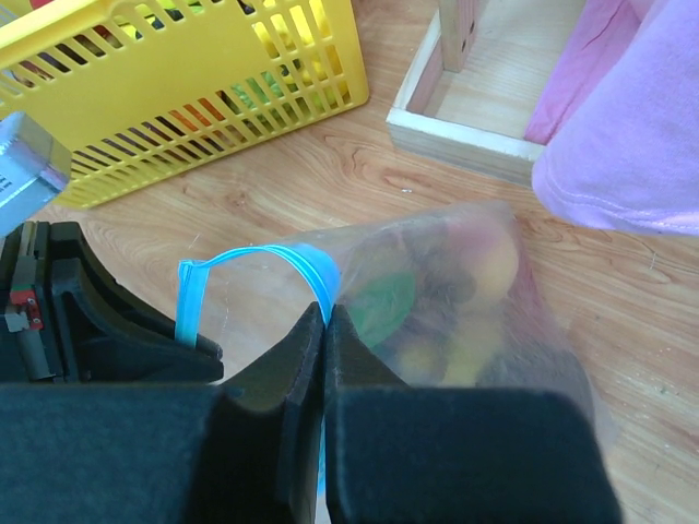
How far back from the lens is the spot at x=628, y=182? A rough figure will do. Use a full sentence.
The estimated depth of the spot at x=628, y=182 from the camera is 0.15m.
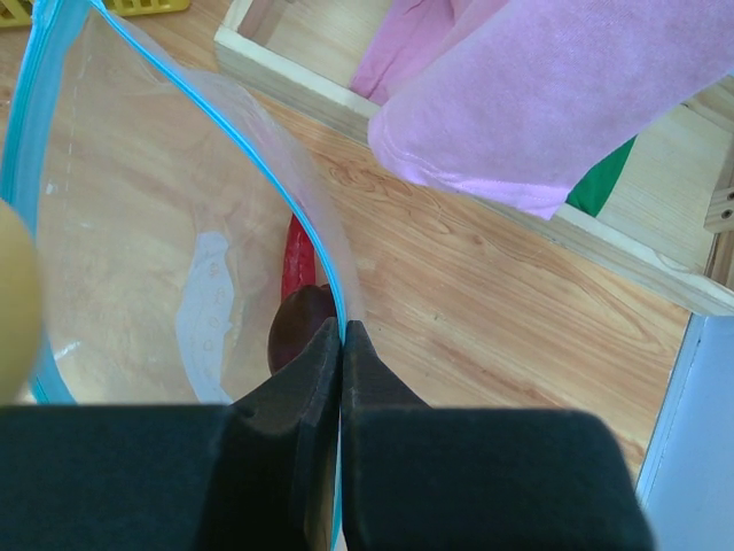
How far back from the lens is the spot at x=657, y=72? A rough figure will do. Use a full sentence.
The estimated depth of the spot at x=657, y=72 from the camera is 0.14m.
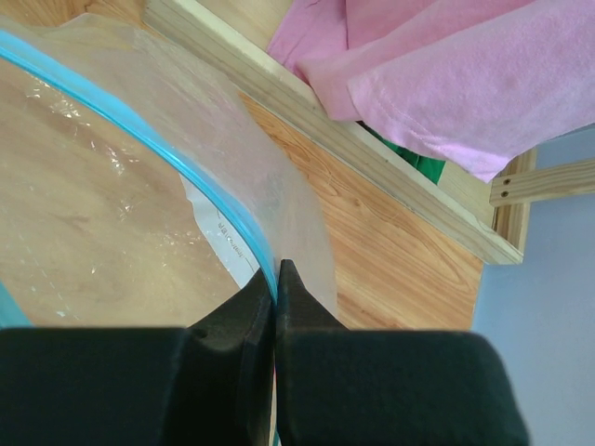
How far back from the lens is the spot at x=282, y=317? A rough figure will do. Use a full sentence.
The estimated depth of the spot at x=282, y=317 from the camera is 0.09m.
